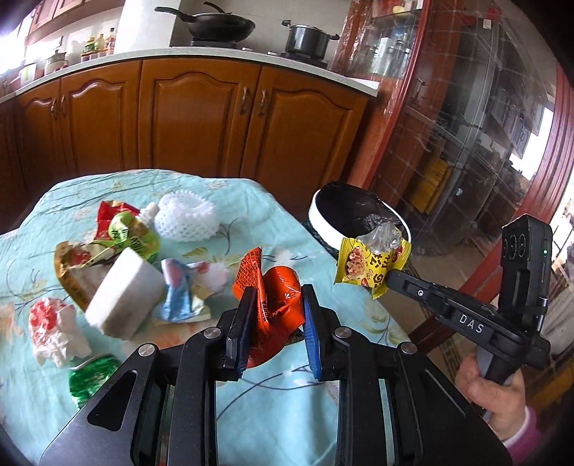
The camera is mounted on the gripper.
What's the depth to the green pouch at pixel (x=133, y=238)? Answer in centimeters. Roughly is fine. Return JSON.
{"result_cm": 19}
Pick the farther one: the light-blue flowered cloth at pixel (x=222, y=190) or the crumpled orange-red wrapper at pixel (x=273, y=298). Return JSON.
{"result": "light-blue flowered cloth"}
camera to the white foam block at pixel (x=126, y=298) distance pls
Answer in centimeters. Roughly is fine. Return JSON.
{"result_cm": 14}
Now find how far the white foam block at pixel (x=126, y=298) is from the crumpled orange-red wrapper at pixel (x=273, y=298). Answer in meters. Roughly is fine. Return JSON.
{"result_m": 0.13}
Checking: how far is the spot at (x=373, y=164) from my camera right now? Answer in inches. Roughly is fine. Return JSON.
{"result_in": 32}
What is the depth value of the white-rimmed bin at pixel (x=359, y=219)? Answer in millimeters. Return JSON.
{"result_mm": 478}
